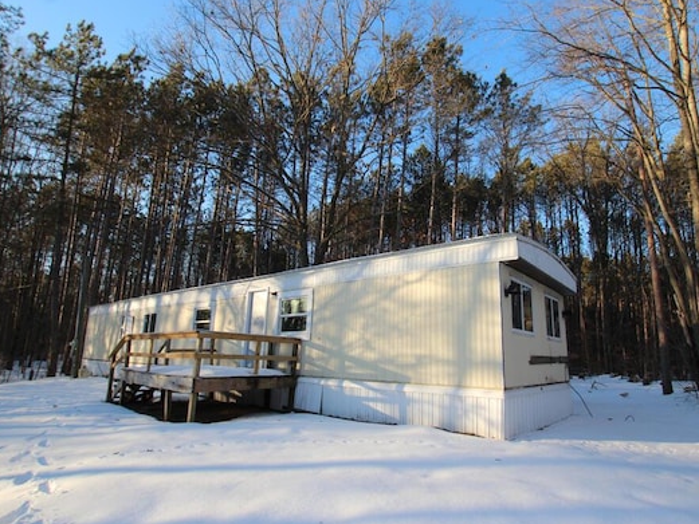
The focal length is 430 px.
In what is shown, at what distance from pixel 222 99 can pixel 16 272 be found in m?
19.9

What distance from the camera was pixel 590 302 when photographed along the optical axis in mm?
26018

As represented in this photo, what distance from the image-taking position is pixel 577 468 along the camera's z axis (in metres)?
3.93

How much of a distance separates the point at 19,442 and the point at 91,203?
17.5m

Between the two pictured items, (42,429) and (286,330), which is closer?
(42,429)

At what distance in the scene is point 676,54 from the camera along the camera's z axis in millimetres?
9497

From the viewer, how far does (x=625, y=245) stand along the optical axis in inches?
921

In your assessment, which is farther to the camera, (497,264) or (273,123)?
(273,123)

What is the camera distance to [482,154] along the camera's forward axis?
18060 millimetres

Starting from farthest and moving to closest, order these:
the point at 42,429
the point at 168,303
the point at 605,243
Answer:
the point at 605,243, the point at 168,303, the point at 42,429

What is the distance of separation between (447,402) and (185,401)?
6.47 m

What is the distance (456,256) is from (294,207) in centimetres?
946

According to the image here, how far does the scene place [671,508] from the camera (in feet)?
9.94

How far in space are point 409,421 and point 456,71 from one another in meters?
13.6

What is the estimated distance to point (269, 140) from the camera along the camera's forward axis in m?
14.8

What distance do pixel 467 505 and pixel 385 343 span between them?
13.7ft

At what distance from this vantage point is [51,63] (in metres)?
16.5

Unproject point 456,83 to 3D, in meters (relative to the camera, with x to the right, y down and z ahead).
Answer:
(4.02, -6.64, 16.13)

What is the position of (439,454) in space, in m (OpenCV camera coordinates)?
(0.95, 2.04, 4.50)

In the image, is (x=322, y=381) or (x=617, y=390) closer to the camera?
(x=322, y=381)

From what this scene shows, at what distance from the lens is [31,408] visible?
802 cm

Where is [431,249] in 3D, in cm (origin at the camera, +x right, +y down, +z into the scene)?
(133, -19, 695)

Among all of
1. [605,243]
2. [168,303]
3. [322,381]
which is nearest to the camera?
[322,381]
